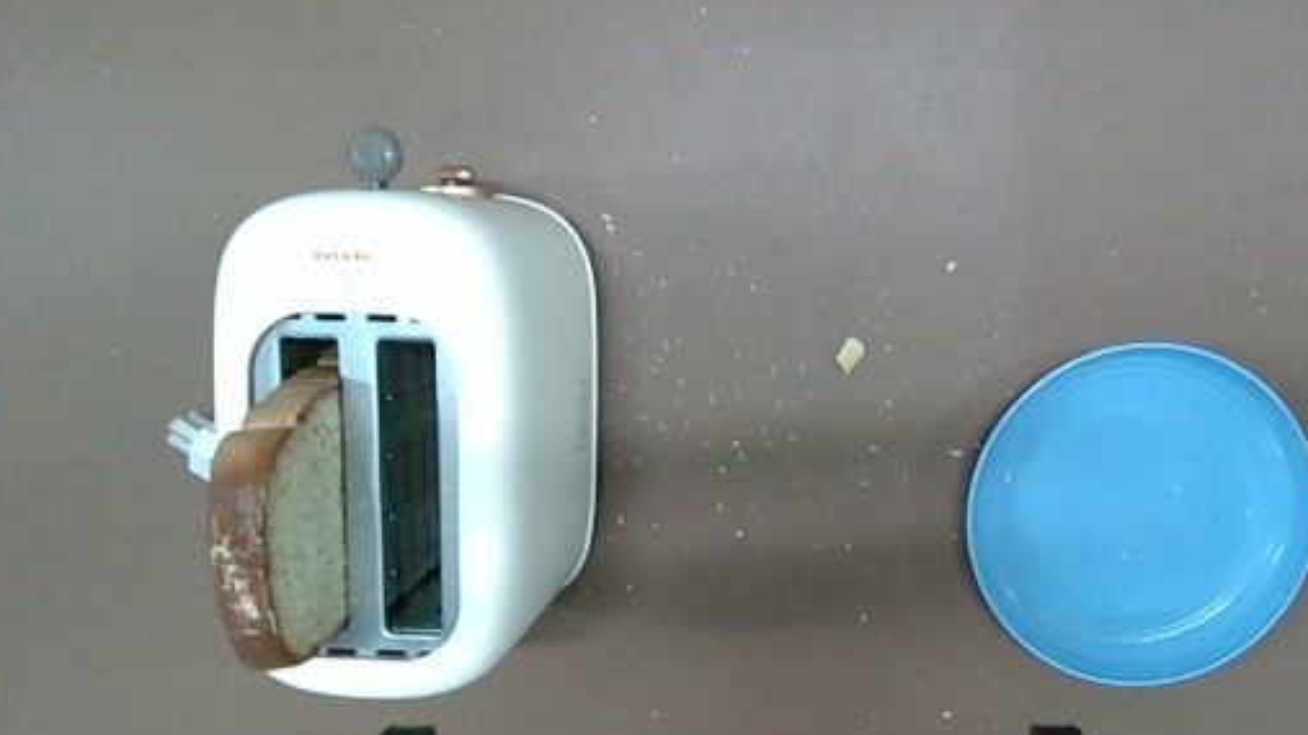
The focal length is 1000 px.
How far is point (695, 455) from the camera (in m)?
0.581
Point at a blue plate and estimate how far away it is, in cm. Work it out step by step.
Position in the image: (1144, 488)
Endpoints: (1144, 344), (1144, 684)
Size in pixels = 684 - 344 = 340 px
True size ≈ 19.7 cm
Distance from the camera = focal length * true size / size in pixels = 1000 * 19.7 / 340 = 57.9 cm
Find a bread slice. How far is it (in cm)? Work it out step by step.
Position in the image: (279, 468)
Endpoints: (273, 389), (282, 665)
Size in pixels = sqrt((282 - 273)^2 + (665 - 389)^2) = 276 px
True size ≈ 10.5 cm
Distance from the camera = focal length * true size / size in pixels = 1000 * 10.5 / 276 = 38.0 cm
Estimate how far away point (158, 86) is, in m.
0.559
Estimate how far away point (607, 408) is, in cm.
57.8
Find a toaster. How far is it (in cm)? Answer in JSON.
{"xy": [450, 292], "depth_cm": 40.9}
